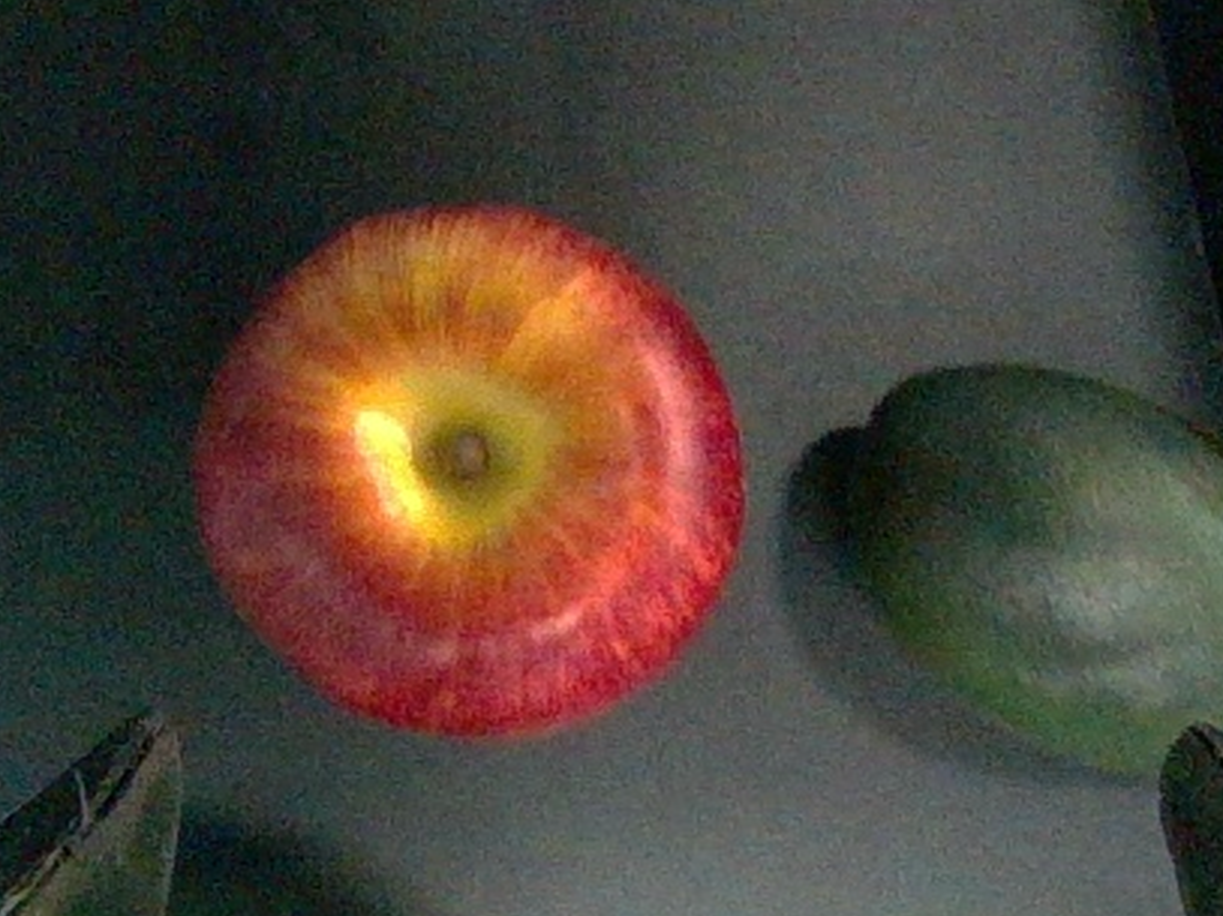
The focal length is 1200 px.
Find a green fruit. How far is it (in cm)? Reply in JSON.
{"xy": [1098, 563], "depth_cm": 17.9}
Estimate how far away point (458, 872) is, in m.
0.216
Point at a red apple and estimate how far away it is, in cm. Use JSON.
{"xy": [470, 467], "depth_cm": 15.7}
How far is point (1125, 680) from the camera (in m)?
0.180
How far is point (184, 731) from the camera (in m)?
0.215
